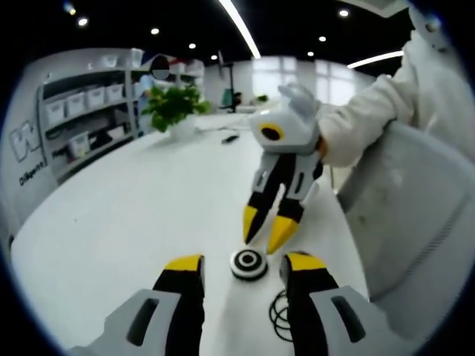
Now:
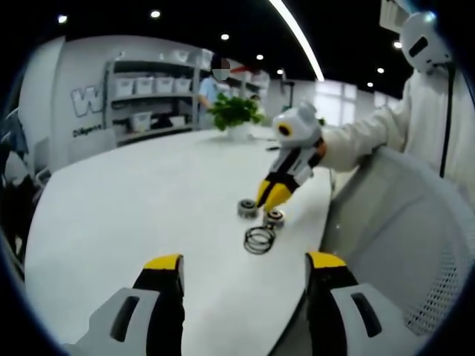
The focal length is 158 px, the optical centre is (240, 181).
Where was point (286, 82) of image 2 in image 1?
[224, 65]
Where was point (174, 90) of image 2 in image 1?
[107, 99]
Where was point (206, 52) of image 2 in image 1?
[136, 51]
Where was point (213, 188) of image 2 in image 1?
[175, 232]
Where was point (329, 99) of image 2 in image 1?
[268, 75]
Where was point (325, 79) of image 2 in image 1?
[262, 56]
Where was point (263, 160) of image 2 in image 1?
[223, 156]
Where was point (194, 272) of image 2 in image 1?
out of view
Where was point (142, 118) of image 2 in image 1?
[80, 140]
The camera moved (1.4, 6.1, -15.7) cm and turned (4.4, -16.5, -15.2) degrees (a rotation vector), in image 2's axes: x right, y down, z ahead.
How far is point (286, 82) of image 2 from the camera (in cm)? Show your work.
Match in image 1: (224, 65)
Lens distortion: too large to triangulate
Depth ≈ 194.4 cm
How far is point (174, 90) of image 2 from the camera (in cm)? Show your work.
Match in image 1: (107, 99)
Lens distortion: too large to triangulate
Depth ≈ 195.6 cm
